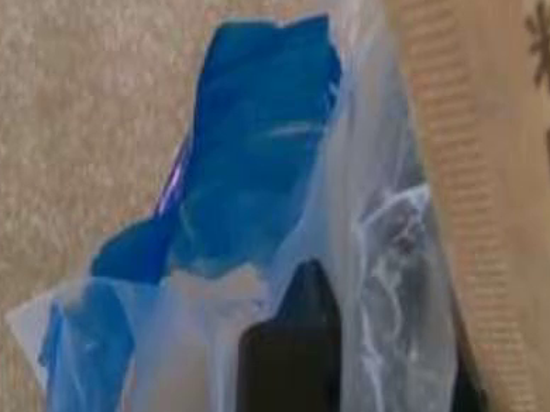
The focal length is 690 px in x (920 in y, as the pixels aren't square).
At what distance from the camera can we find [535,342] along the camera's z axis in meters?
0.091

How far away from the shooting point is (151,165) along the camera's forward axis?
43.8 centimetres

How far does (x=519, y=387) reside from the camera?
0.313 feet

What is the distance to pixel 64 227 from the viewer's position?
1.331 ft

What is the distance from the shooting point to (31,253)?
1.295 ft

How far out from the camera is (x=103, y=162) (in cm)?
43.1

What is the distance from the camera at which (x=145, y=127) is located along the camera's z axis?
0.449 metres

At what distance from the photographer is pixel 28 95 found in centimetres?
43.7

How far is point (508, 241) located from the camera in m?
0.088
